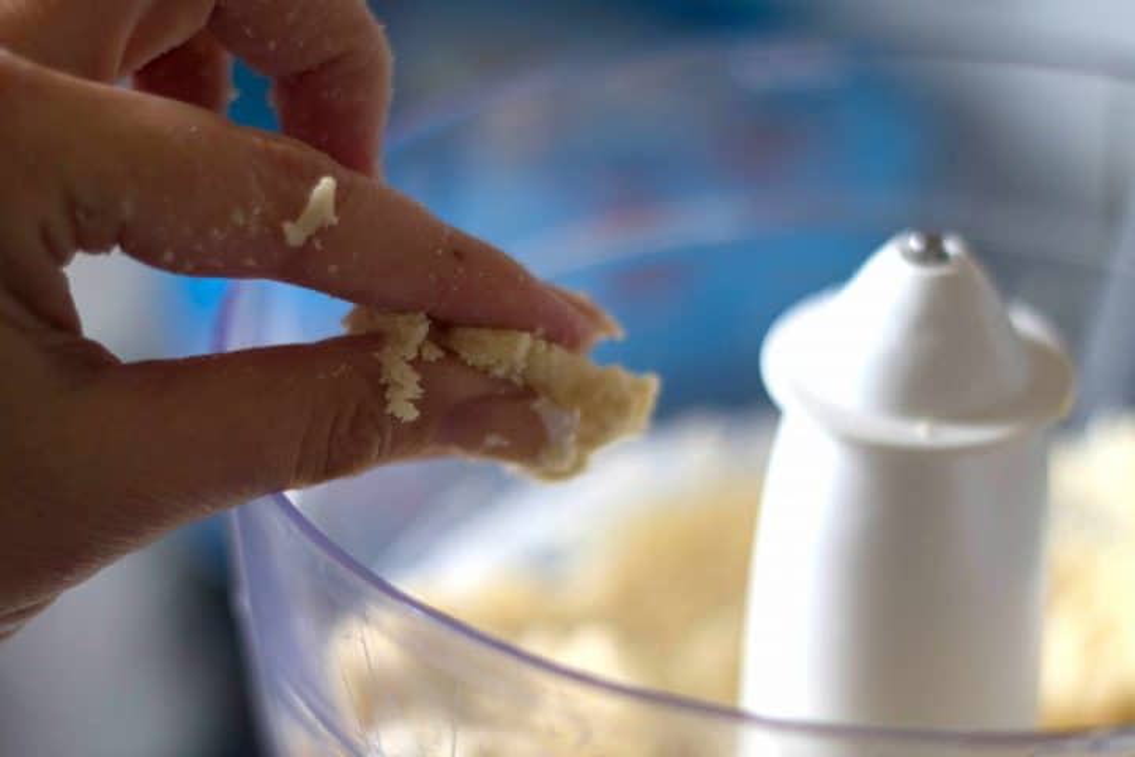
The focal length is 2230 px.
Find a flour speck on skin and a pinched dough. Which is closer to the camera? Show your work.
Flour speck on skin: pixel (312, 213), depth ≈ 30.6 cm
Pinched dough: pixel (520, 361), depth ≈ 33.8 cm
Depths: 30.6 < 33.8
Closer: flour speck on skin
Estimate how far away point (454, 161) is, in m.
0.500
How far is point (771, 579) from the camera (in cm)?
39.4
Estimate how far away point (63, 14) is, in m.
0.311
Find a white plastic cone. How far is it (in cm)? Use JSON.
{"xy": [904, 502], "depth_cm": 37.4}
